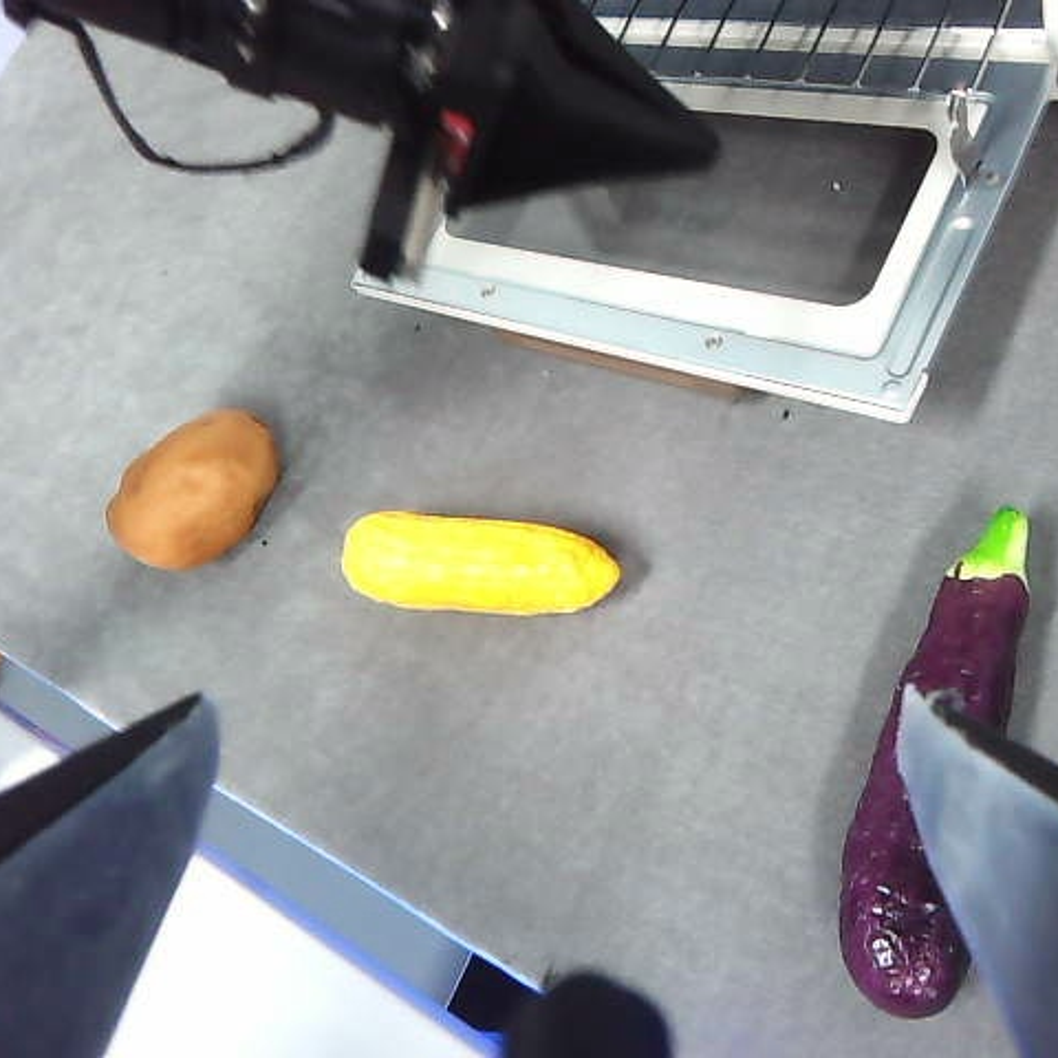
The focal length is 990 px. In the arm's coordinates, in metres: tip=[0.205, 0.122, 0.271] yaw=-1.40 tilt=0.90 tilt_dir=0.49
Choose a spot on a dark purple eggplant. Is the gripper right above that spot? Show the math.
Dark purple eggplant: pixel (884, 821)
Where the gripper would land: (836, 914)
Gap right in the image ≈ 0.023 m
Gap up in the image ≈ 0.026 m
Image right, in the arm's axes = (cos(yaw), sin(yaw)) = (cos(-1.40), sin(-1.40)) = (0.170, -0.985)
Image up, in the arm's axes = (-sin(yaw), cos(yaw)) = (0.985, 0.170)
Move = gap right * image right + gap up * image up = 0.023 * (0.170, -0.985) + 0.026 * (0.985, 0.170) = (0.030, -0.018) m
Target = tip + move = (0.205, 0.122) + (0.030, -0.018) = (0.235, 0.104) m
Distance to move = sqrt(0.030^2 + (-0.018)^2) = 0.035 m
Lined up (within 0.02 m)? 0.035 >= 0.02, so no
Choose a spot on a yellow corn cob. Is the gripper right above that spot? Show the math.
Yellow corn cob: pixel (479, 563)
Where the gripper would land: (836, 914)
Gap right in the image ≈ -0.128 m
Gap up in the image ≈ 0.138 m
Image right, in the arm's axes = (cos(yaw), sin(yaw)) = (cos(-1.40), sin(-1.40)) = (0.170, -0.985)
Image up, in the arm's axes = (-sin(yaw), cos(yaw)) = (0.985, 0.170)
Move = gap right * image right + gap up * image up = -0.128 * (0.170, -0.985) + 0.138 * (0.985, 0.170) = (0.114, 0.150) m
Target = tip + move = (0.205, 0.122) + (0.114, 0.150) = (0.319, 0.272) m
Distance to move = sqrt(0.114^2 + 0.150^2) = 0.188 m
Lined up (within 0.02 m)? 0.188 >= 0.02, so no
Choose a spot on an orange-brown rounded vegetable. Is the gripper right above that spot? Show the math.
Orange-brown rounded vegetable: pixel (192, 492)
Where the gripper would land: (836, 914)
Gap right in the image ≈ -0.286 m
Gap up in the image ≈ 0.199 m
Image right, in the arm's axes = (cos(yaw), sin(yaw)) = (cos(-1.40), sin(-1.40)) = (0.170, -0.985)
Image up, in the arm's axes = (-sin(yaw), cos(yaw)) = (0.985, 0.170)
Move = gap right * image right + gap up * image up = -0.286 * (0.170, -0.985) + 0.199 * (0.985, 0.170) = (0.147, 0.316) m
Target = tip + move = (0.205, 0.122) + (0.147, 0.316) = (0.352, 0.438) m
Distance to move = sqrt(0.147^2 + 0.316^2) = 0.349 m
Lined up (within 0.02 m)? 0.349 >= 0.02, so no
